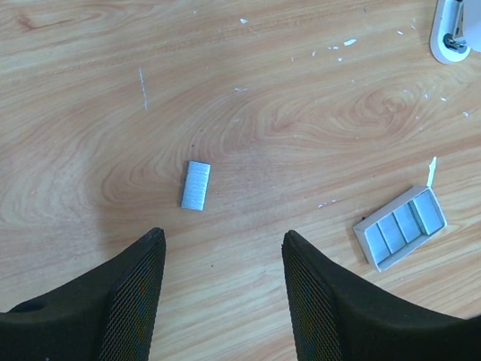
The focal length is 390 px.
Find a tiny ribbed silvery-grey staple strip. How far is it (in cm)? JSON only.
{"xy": [197, 174], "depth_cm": 21.5}
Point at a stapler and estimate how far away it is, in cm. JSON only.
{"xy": [475, 4], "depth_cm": 22.9}
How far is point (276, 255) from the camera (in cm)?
23.5
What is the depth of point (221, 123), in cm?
22.4
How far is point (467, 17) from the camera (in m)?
0.233
